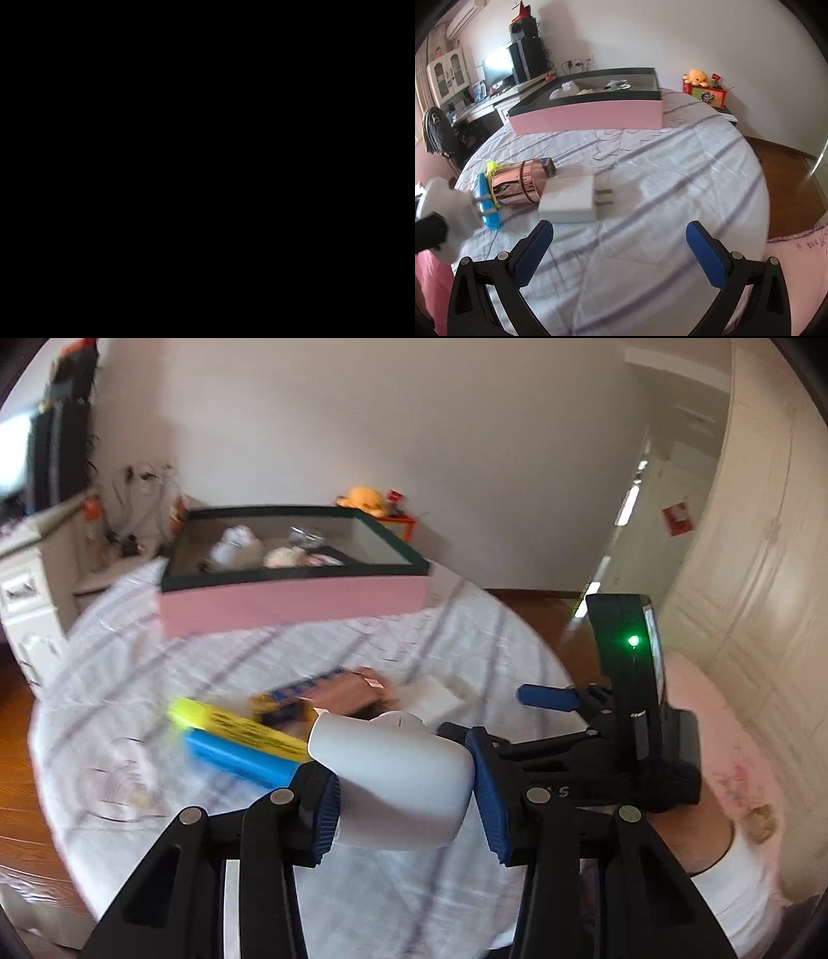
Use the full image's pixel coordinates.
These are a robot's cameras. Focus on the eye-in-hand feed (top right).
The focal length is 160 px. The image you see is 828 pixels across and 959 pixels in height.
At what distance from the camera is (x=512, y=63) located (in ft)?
2.534

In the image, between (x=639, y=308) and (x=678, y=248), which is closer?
(x=639, y=308)

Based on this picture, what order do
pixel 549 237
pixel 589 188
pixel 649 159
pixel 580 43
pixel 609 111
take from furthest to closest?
1. pixel 580 43
2. pixel 609 111
3. pixel 649 159
4. pixel 589 188
5. pixel 549 237

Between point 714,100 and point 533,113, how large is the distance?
1.199 metres

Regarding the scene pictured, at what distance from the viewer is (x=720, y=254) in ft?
0.208

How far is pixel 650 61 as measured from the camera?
987mm

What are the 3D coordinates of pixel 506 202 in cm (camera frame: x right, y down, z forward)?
(-11.1, 2.5, 12.9)

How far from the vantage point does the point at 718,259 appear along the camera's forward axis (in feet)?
0.200

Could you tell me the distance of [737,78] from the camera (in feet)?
2.854

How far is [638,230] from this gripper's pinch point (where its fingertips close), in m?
0.018

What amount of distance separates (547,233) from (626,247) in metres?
0.058

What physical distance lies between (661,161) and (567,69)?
4.610 feet

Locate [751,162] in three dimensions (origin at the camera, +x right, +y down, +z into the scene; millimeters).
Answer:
(176, -19, 155)

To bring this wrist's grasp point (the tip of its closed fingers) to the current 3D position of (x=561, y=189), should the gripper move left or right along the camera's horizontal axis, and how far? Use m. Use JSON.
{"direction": "left", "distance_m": 0.051}

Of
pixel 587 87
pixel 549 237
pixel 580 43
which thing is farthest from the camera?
pixel 580 43

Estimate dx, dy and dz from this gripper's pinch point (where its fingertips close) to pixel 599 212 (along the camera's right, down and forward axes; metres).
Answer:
(-0.017, -0.006, 0.007)

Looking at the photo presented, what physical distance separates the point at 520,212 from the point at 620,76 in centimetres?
39.2

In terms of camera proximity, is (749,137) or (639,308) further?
(749,137)

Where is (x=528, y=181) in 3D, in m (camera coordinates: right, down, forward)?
(-0.080, 0.004, 0.126)

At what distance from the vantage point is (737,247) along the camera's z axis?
94 millimetres

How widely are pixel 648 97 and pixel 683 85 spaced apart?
1145 millimetres

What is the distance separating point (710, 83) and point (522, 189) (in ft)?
4.328

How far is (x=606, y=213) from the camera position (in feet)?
0.441

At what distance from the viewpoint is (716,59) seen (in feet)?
2.719

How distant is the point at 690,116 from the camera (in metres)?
0.239

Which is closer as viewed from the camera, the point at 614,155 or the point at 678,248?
the point at 678,248

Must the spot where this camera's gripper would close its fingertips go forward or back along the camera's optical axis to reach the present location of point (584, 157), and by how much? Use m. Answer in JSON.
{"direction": "forward", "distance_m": 0.062}
